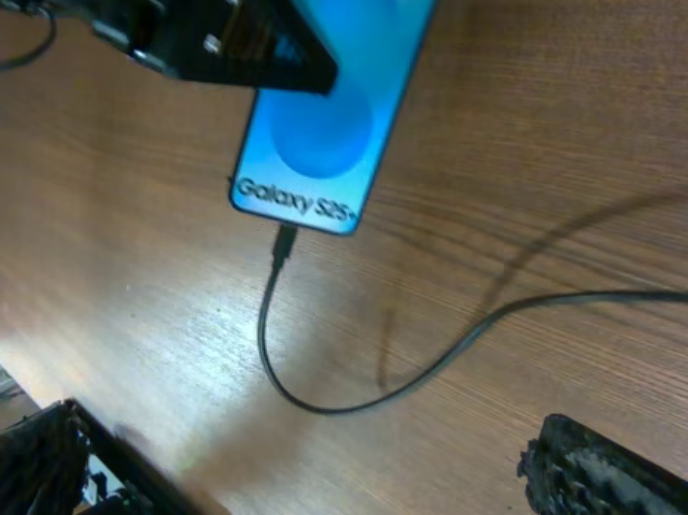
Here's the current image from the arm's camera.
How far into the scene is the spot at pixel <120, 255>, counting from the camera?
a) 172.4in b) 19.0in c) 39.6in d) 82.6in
b
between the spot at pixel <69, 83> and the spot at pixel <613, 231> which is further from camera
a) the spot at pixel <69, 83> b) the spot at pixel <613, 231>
a
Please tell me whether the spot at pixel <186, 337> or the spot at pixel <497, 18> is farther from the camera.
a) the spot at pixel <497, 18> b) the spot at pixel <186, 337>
b
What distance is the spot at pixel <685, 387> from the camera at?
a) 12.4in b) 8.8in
b
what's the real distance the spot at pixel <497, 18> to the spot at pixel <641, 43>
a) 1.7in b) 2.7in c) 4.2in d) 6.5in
b
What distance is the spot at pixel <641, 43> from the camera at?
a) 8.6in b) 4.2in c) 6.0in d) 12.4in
a
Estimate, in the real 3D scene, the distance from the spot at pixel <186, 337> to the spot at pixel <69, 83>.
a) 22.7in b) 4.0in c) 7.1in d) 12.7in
d
